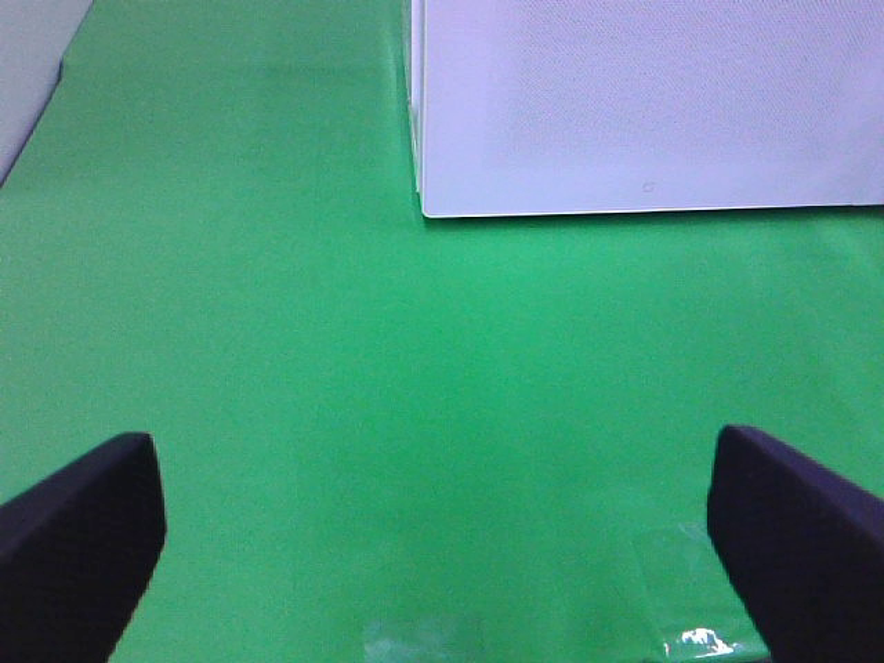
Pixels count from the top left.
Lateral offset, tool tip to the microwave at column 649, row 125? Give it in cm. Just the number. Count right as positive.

+15.5

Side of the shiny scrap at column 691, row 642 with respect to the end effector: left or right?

right

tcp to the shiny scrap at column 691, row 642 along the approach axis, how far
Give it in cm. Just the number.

15.8

